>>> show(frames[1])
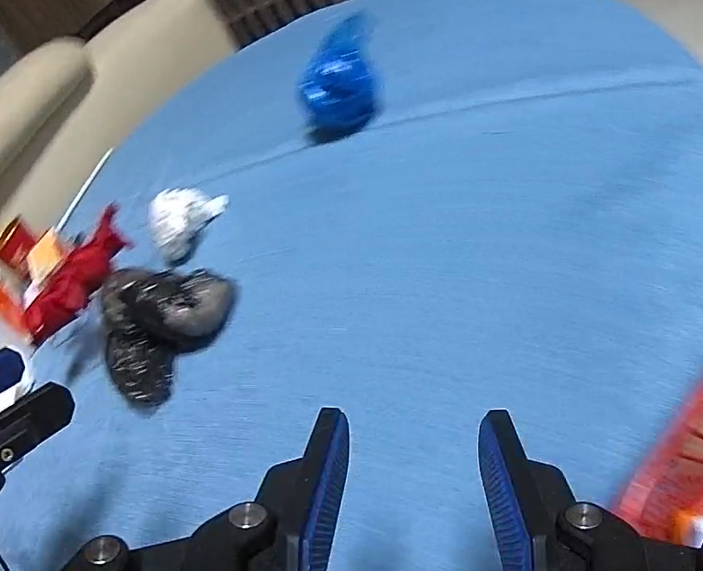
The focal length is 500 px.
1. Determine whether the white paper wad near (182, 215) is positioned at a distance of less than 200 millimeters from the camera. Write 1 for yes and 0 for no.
0
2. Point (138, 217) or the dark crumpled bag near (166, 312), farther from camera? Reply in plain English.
The farther one is point (138, 217).
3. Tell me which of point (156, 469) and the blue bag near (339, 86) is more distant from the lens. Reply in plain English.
The blue bag near (339, 86), by depth.
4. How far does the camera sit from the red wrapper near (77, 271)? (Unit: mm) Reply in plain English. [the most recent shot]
Approximately 355 millimeters.
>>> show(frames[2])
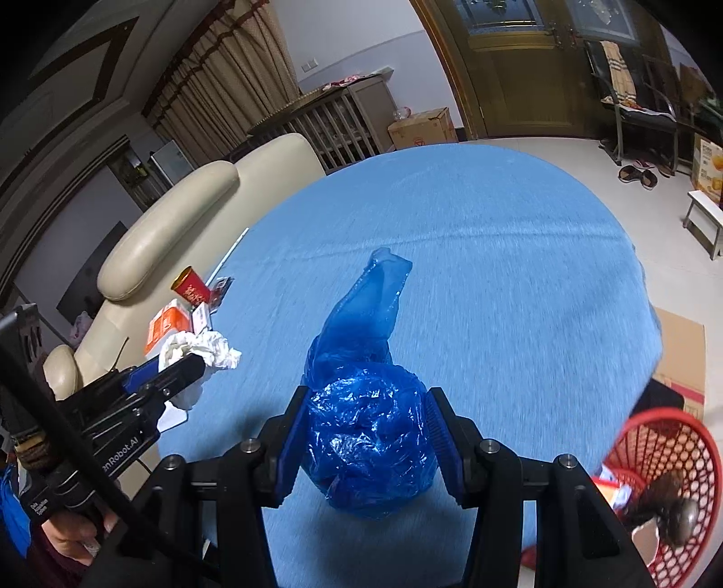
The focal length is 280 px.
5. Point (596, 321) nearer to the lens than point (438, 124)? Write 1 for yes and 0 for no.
1
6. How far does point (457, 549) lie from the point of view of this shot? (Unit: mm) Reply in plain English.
Close to 135 millimeters.
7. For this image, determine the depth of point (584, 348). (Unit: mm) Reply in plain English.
Close to 178 millimeters.
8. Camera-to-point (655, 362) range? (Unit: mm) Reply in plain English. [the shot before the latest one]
Depth: 182 millimeters.
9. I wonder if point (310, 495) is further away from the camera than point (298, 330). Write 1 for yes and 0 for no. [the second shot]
0
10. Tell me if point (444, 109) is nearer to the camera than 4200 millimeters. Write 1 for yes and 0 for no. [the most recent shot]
1
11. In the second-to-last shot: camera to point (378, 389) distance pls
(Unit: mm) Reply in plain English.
It's roughly 244 millimeters from the lens.
